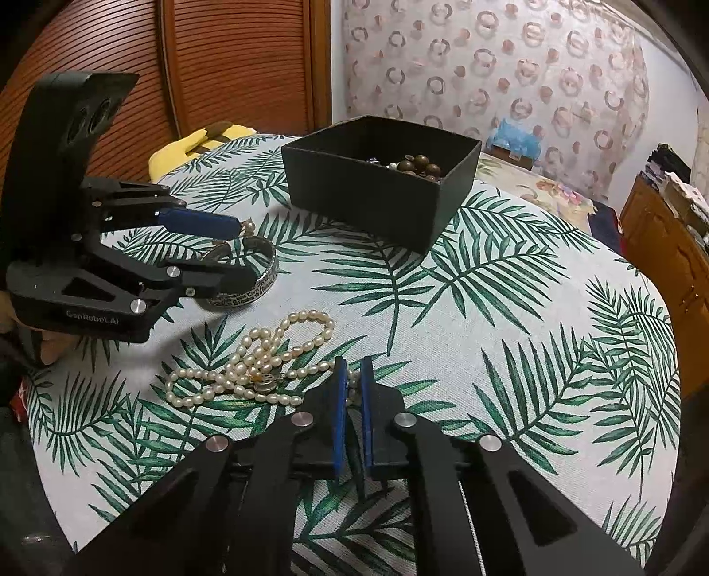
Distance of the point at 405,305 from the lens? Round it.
16 cm
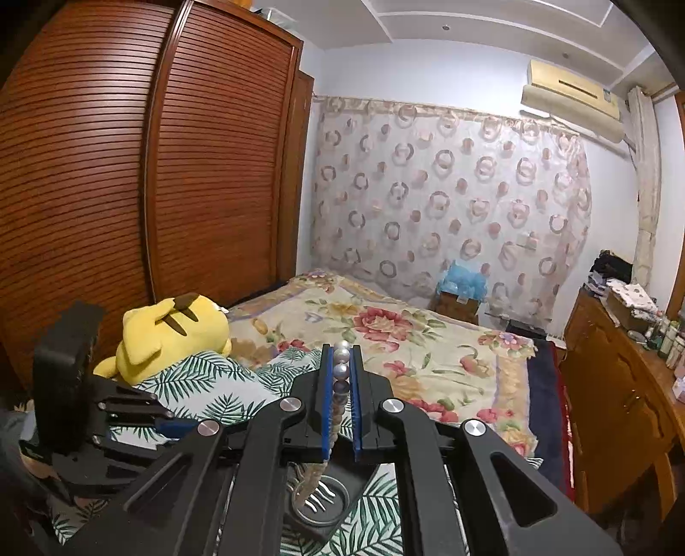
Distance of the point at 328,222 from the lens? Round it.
227 cm
